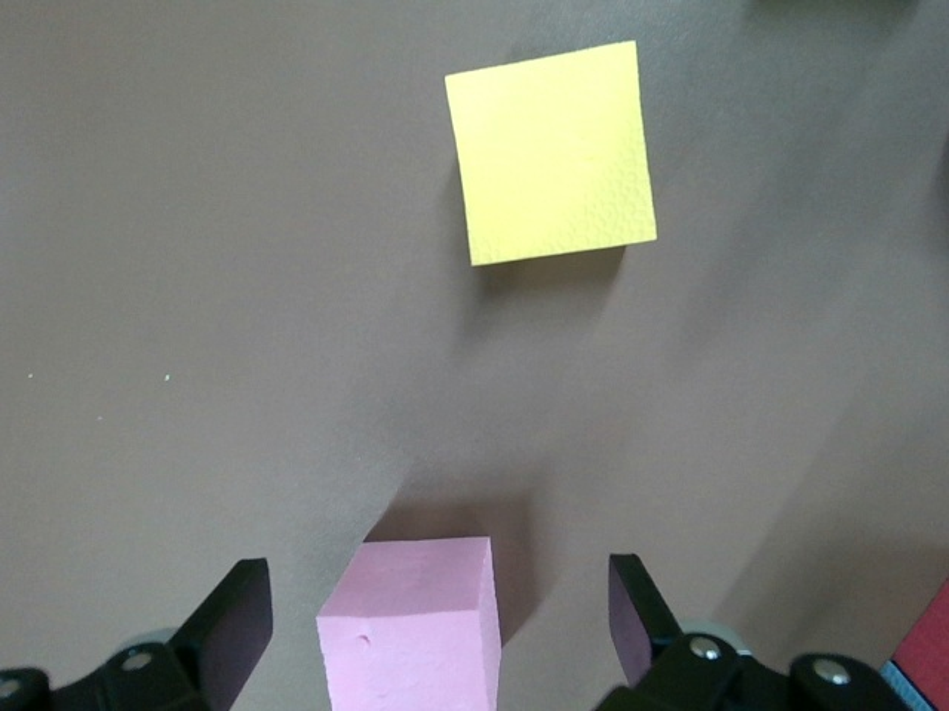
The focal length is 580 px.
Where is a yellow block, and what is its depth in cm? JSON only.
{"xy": [549, 129], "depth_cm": 17.8}
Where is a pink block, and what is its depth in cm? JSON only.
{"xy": [409, 636], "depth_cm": 21.5}
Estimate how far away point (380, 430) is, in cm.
26.7
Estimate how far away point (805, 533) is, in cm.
25.3
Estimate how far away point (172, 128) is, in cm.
25.4
